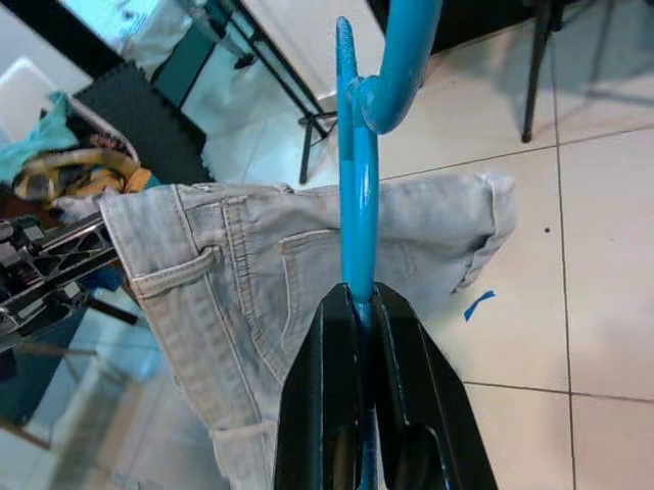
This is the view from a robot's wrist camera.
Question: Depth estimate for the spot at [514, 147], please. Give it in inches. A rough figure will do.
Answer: approximately 40 inches

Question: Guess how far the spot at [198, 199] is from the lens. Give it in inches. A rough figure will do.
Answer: approximately 8 inches

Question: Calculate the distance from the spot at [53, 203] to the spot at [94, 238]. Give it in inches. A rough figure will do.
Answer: approximately 34 inches

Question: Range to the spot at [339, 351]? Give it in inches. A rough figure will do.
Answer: approximately 3 inches

